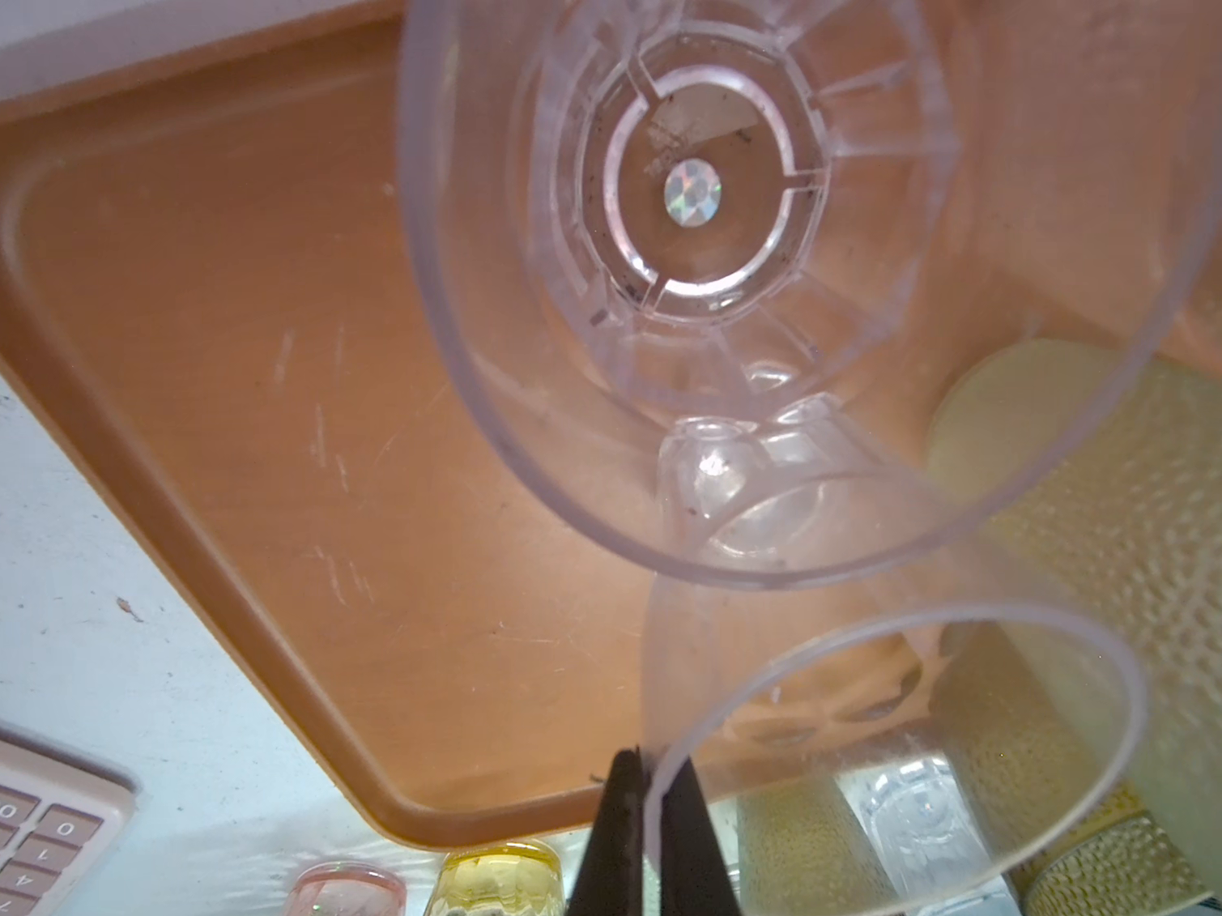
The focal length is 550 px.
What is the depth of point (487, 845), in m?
0.247
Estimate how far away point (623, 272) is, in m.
0.140
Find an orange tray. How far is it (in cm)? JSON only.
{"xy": [164, 240], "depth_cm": 12.8}
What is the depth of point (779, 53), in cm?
12.1
